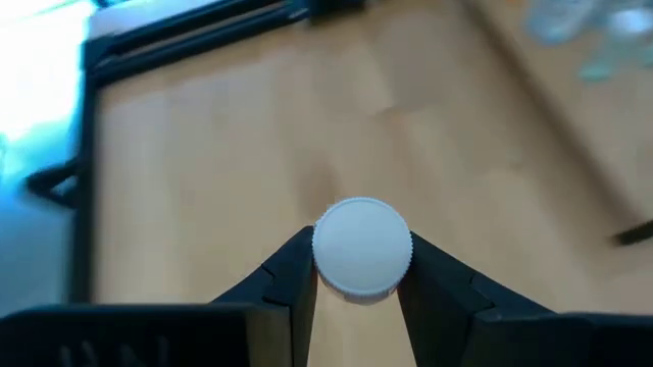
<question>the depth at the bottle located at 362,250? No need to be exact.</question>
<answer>9 centimetres</answer>
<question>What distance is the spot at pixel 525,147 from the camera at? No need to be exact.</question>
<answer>35 centimetres</answer>
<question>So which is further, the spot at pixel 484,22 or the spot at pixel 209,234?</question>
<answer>The spot at pixel 484,22</answer>
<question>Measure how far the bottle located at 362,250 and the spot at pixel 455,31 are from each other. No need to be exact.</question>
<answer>44 centimetres</answer>
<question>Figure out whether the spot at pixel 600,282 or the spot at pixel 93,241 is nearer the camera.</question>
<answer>The spot at pixel 600,282</answer>
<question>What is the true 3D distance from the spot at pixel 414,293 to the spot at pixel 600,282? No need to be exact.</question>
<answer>31 centimetres</answer>
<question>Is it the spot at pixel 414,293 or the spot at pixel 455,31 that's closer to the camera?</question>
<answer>The spot at pixel 414,293</answer>
